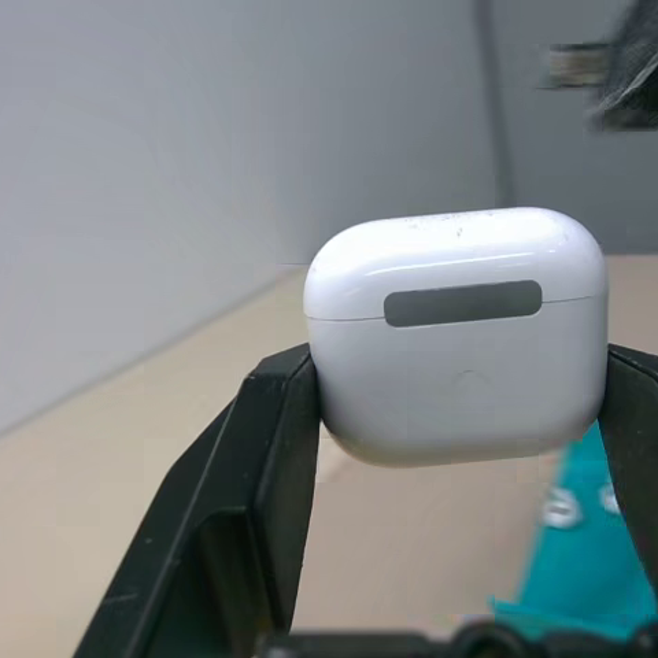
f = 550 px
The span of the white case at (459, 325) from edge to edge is 47 mm.
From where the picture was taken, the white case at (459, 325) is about 84 mm away.
